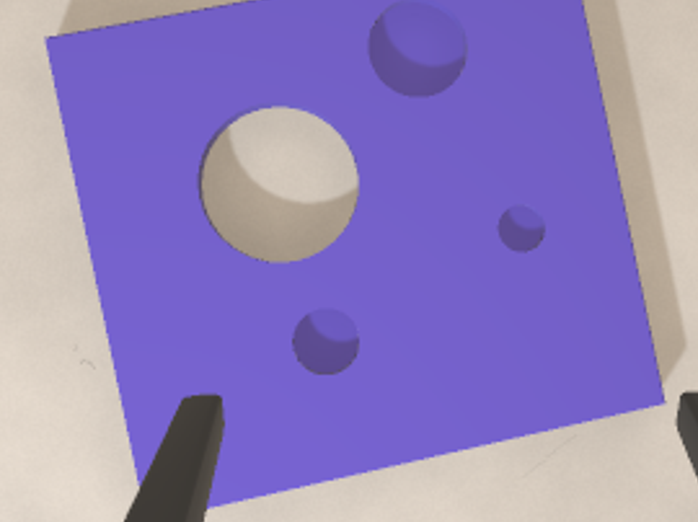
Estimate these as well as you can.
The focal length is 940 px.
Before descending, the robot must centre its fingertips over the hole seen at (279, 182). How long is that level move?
Approx. 5.1 cm
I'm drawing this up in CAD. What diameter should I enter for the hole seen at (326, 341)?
Approx. 1.6 cm
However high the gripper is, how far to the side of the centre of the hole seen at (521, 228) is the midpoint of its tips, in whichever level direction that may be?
Approx. 4.2 cm
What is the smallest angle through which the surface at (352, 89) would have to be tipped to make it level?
Approx. 0°
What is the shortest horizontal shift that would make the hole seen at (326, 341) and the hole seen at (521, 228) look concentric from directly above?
Approx. 5.4 cm
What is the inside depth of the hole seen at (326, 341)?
Approx. 0.4 cm
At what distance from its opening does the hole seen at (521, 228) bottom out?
Approx. 0.3 cm
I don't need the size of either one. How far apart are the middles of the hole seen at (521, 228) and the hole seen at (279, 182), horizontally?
Approx. 5.9 cm
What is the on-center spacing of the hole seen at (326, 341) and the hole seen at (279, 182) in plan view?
Approx. 3.9 cm
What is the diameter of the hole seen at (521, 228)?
Approx. 1.2 cm
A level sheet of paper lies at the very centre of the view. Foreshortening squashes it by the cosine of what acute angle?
Approx. 2°
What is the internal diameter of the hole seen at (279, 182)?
Approx. 3.8 cm
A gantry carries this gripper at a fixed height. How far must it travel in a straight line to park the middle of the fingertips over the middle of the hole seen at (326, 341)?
Approx. 1.9 cm
